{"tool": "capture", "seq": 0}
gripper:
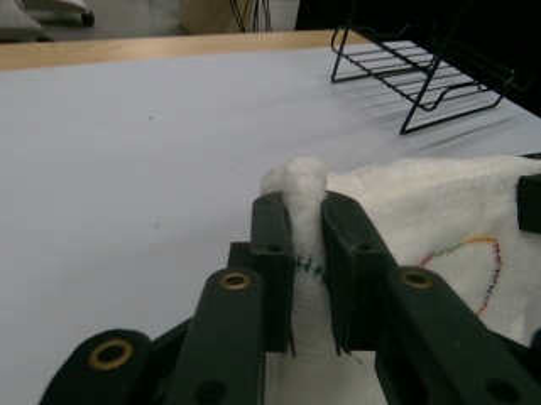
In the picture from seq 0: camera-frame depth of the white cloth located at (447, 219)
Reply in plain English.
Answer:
Somewhere near 0.128 meters.
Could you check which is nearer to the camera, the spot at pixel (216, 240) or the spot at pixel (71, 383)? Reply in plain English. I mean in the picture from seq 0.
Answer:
The spot at pixel (71, 383) is the nearer one.
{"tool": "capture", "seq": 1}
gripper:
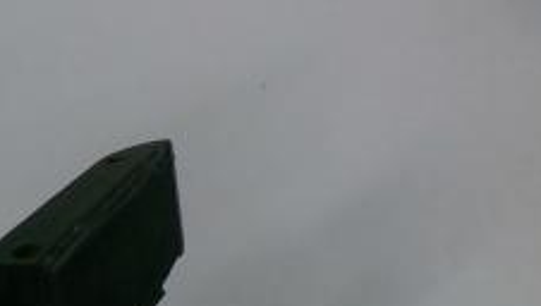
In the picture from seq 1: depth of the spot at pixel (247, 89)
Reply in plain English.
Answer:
Somewhere near 0.231 meters.
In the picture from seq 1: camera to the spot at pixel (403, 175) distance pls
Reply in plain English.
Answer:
It's roughly 0.203 meters from the lens.
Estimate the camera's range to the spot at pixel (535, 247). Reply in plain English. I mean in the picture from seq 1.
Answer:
0.182 meters, roughly.
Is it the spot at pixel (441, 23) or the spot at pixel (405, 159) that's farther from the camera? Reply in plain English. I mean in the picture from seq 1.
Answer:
The spot at pixel (441, 23) is deeper.
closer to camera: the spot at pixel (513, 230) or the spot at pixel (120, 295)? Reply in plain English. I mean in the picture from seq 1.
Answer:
That would be the spot at pixel (120, 295).
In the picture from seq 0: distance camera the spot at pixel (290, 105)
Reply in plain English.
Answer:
The camera is 0.358 meters from the spot at pixel (290, 105).
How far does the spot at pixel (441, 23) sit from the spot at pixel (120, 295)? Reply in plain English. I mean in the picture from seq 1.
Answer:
Around 0.227 meters, point to point.
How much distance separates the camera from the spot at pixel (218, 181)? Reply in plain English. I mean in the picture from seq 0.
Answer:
About 0.259 meters.
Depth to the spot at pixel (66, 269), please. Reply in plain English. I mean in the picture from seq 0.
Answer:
It's about 0.187 meters away.
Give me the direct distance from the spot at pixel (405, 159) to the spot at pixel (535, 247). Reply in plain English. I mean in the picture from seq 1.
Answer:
Roughly 0.060 meters.
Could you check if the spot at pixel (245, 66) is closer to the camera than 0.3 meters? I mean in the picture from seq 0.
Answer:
no
